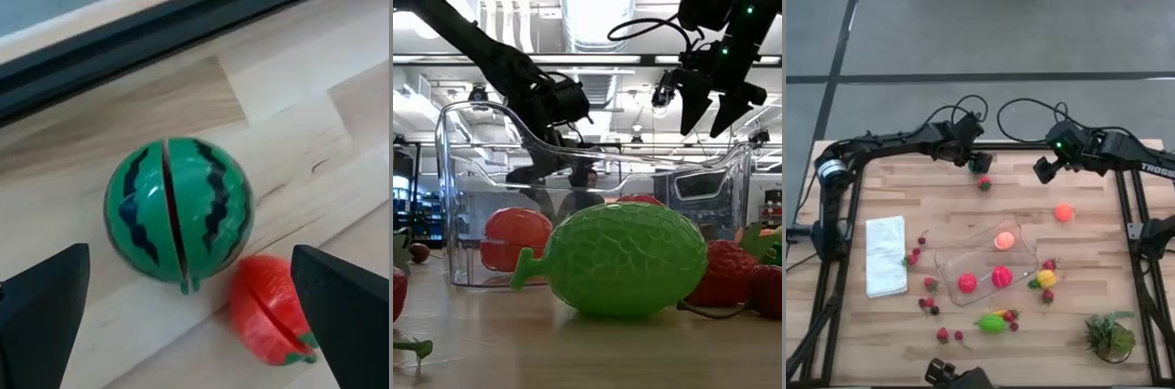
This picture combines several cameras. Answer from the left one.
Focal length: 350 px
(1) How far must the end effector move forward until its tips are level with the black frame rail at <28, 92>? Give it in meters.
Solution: 0.067 meters.
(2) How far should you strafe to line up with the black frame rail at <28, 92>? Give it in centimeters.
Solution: Left: 7.0 centimeters.
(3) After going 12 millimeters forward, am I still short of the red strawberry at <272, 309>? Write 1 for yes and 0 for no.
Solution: 1
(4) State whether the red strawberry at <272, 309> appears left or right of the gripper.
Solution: Right.
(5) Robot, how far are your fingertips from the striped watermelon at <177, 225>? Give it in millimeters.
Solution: 18 millimeters.
